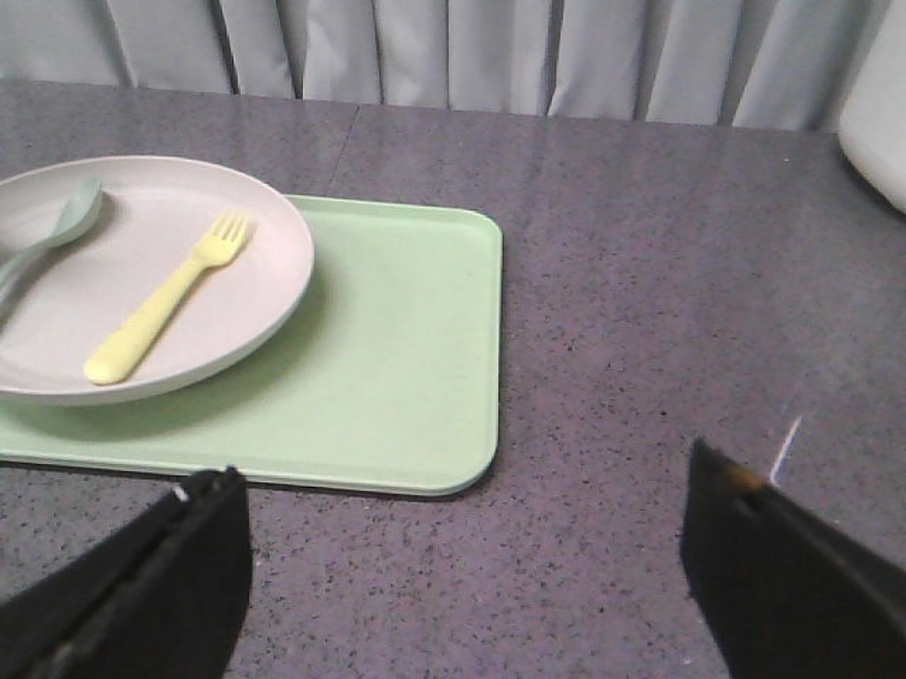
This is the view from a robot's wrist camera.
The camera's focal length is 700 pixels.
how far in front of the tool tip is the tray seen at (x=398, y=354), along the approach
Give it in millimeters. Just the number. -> 290
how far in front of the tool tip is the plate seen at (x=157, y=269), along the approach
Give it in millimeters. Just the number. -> 359
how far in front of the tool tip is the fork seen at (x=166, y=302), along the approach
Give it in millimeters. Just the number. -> 323
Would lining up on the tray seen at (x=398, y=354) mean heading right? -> no
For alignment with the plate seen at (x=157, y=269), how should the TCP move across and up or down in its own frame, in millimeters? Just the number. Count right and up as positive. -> (-203, -62)
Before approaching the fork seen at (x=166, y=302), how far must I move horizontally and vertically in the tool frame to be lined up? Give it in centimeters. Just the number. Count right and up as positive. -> (-18.5, -7.3)
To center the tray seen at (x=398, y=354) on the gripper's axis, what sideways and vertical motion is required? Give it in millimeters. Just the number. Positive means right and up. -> (-35, -95)
